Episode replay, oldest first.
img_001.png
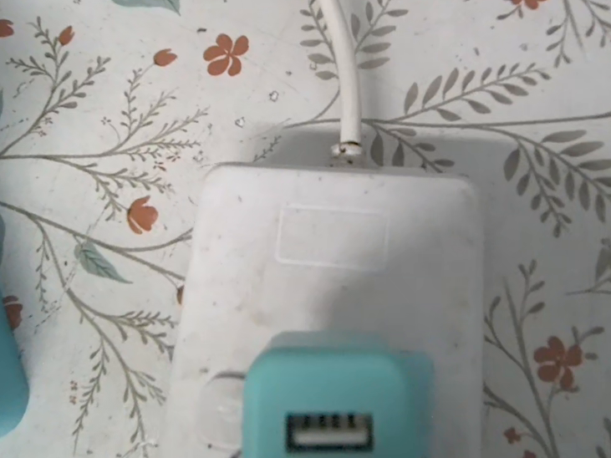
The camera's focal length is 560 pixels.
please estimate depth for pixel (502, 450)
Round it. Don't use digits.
Sixteen centimetres.
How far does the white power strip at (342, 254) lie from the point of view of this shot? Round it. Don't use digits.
Fifteen centimetres.
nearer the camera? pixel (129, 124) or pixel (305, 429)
Pixel (305, 429).
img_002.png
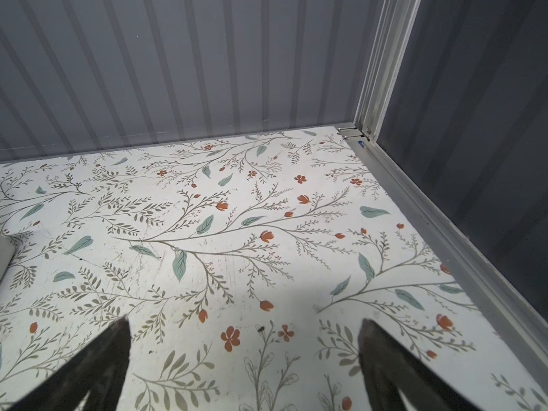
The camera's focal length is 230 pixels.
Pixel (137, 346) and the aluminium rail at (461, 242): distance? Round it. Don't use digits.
Thirty-seven centimetres.
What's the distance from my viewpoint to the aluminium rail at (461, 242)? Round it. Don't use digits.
Thirty-one centimetres.
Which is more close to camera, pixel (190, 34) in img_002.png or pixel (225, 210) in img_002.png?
Pixel (225, 210) in img_002.png.
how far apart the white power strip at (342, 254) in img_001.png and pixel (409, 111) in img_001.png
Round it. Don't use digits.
Six centimetres.
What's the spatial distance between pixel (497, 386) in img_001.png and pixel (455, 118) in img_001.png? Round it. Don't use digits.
Eight centimetres.
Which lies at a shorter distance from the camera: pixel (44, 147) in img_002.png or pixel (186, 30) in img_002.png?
Pixel (186, 30) in img_002.png.
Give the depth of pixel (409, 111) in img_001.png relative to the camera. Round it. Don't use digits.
Eighteen centimetres.
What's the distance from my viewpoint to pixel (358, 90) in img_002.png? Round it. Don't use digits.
Forty-six centimetres.
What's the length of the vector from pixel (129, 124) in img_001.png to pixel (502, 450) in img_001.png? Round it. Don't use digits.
Fifteen centimetres.
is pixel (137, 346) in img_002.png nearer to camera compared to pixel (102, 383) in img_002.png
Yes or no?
No.
